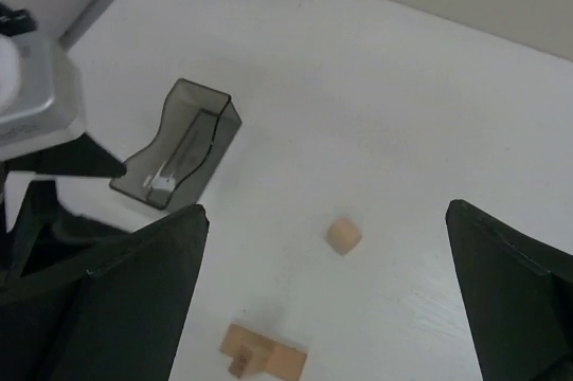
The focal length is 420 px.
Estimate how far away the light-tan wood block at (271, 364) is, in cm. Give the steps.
True size ≈ 8.9 cm
Opposite edges: (223, 344), (300, 376)
Size in the image = √((300 - 223)² + (376 - 344)²) = 83 px
Depth = focal length · true size / size in the image = 420 · 8.9 / 83 = 45.0 cm
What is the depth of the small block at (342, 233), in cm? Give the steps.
True size ≈ 3.8 cm
Opposite edges: (333, 222), (353, 247)
Size in the image = √((353 - 333)² + (247 - 222)²) = 32 px
Depth = focal length · true size / size in the image = 420 · 3.8 / 32 = 49.9 cm
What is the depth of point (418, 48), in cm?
59.5
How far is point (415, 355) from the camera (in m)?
0.44
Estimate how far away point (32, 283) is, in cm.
8.1
